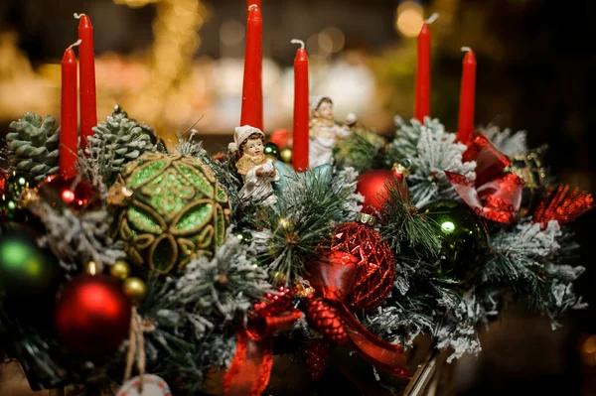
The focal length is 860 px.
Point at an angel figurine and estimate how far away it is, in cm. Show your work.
Position in the image: (254, 165)
Opposite edges: (243, 126), (265, 203)
Size in pixels = √((265 - 243)² + (203 - 126)²) = 80 px
Physical size ≈ 8.2 cm
Distance = focal length × physical size / size in pixels = 860 × 8.2 / 80 = 88.1 cm
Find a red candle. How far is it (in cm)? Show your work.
Position in the image: (86, 78)
Opposite edges: (83, 150), (84, 14)
Size in pixels = √((84 - 83)² + (150 - 14)²) = 136 px
Physical size ≈ 13.4 cm
Distance = focal length × physical size / size in pixels = 860 × 13.4 / 136 = 84.7 cm
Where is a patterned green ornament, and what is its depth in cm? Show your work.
Position in the image: (169, 210)
Opposite edges: (126, 166), (211, 255)
Size in pixels = √((211 - 126)² + (255 - 166)²) = 123 px
Physical size ≈ 11.1 cm
Distance = focal length × physical size / size in pixels = 860 × 11.1 / 123 = 77.6 cm
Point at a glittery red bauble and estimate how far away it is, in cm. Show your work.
Position in the image: (367, 264)
Opposite edges: (354, 222), (377, 305)
Size in pixels = √((377 - 354)² + (305 - 222)²) = 86 px
Physical size ≈ 8.4 cm
Distance = focal length × physical size / size in pixels = 860 × 8.4 / 86 = 84.0 cm
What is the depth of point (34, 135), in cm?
84.6
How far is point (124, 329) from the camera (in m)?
0.718
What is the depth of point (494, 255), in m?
0.960
